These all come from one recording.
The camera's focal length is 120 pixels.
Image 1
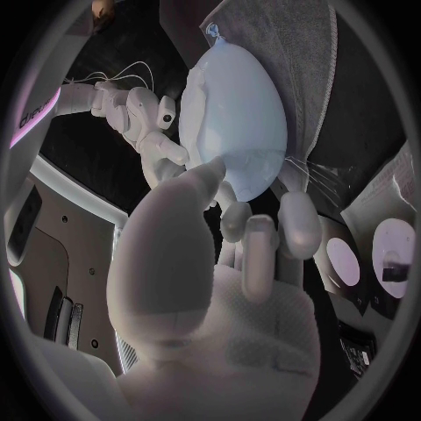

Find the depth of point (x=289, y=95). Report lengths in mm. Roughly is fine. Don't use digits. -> One hundred seven millimetres.
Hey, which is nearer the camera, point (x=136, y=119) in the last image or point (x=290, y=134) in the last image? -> Point (x=290, y=134) in the last image.
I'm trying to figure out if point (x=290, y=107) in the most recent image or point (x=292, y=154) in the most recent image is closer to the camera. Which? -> Point (x=290, y=107) in the most recent image.
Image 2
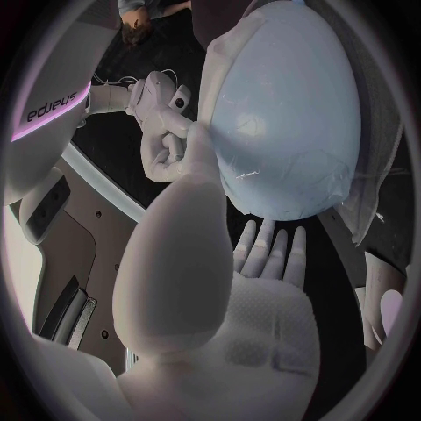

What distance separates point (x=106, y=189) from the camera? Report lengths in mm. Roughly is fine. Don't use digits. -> One thousand two hundred twelve millimetres.
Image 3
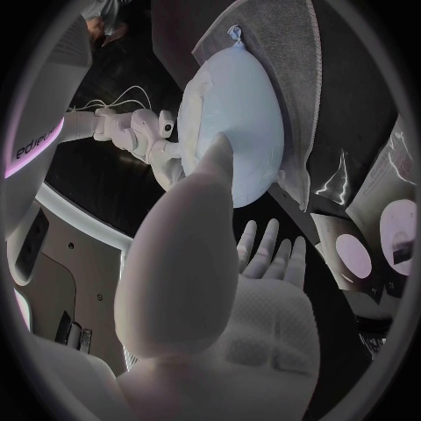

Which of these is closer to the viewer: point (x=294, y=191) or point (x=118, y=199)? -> Point (x=294, y=191).
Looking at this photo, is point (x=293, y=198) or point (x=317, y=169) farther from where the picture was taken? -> Point (x=293, y=198).
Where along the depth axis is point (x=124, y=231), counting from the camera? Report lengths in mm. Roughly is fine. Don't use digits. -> One thousand five hundred three millimetres.
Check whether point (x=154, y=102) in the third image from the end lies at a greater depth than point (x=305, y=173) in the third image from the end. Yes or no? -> Yes.
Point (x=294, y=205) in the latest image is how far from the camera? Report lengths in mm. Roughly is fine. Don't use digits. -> Two hundred seventy-nine millimetres.
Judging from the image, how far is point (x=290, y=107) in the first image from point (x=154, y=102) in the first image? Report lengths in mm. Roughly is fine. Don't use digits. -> Two hundred sixty-two millimetres.
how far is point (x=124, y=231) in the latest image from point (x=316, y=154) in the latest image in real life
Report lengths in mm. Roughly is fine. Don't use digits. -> Two thousand twenty-nine millimetres.
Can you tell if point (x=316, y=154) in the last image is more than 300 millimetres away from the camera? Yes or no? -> No.
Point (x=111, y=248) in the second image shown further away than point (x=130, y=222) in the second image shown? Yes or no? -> No.
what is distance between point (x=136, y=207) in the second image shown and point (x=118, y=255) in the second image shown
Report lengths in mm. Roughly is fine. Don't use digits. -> Six hundred twenty-four millimetres.
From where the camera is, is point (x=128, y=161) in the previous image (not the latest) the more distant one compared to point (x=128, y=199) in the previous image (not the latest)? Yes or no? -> No.
